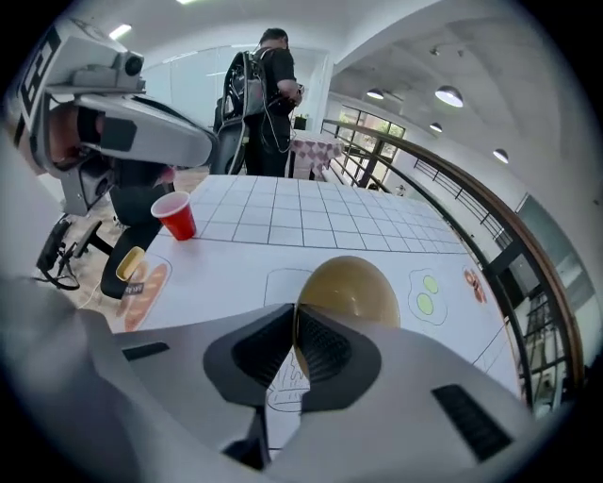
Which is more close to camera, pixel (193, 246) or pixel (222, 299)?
Pixel (222, 299).
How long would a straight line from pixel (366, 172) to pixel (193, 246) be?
Roughly 151.0 cm.
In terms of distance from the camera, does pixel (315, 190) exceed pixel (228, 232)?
yep
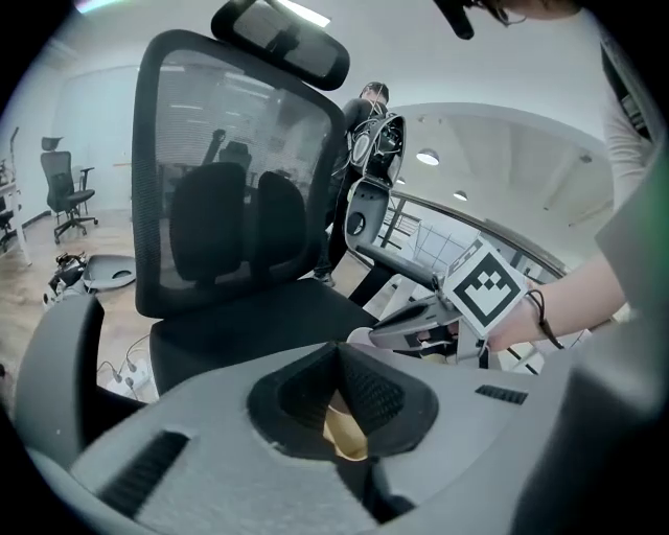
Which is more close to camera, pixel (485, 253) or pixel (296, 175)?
Pixel (485, 253).
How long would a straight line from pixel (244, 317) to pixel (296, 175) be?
Roughly 37.3 cm.
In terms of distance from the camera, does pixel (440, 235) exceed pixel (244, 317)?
yep
